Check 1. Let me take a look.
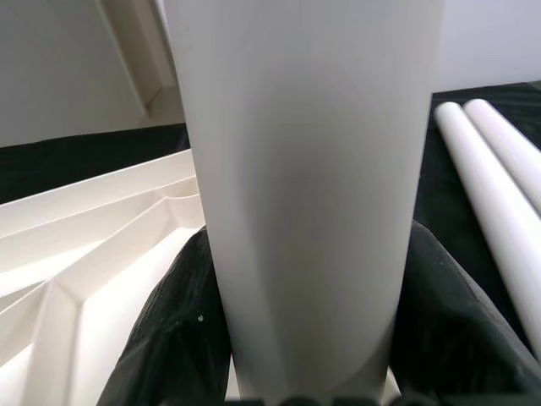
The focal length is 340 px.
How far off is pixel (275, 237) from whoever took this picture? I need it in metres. Approximately 0.054 meters.
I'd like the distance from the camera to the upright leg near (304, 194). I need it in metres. Approximately 0.053 meters.
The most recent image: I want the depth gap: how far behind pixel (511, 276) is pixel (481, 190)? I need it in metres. Approximately 0.052 meters.
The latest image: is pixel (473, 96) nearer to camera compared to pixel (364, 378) No.
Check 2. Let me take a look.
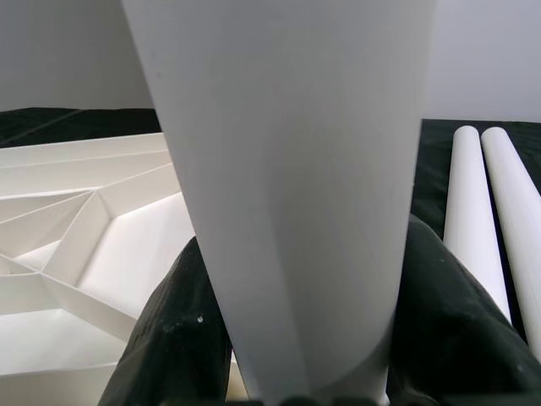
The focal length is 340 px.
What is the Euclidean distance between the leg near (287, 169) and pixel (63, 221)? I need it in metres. Approximately 0.300 meters.
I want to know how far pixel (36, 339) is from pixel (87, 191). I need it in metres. Approximately 0.145 meters.
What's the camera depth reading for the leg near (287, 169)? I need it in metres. Approximately 0.055 meters.
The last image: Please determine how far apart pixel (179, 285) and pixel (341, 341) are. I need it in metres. Approximately 0.030 meters.
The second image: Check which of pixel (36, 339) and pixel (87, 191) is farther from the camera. Pixel (87, 191).
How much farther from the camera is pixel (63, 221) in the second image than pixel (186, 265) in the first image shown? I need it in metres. 0.228 meters.
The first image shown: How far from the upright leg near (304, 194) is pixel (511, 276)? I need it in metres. Approximately 0.223 meters.
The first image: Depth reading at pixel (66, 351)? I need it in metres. Approximately 0.221 meters.
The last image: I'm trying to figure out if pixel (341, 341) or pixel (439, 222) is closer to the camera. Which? Pixel (341, 341).
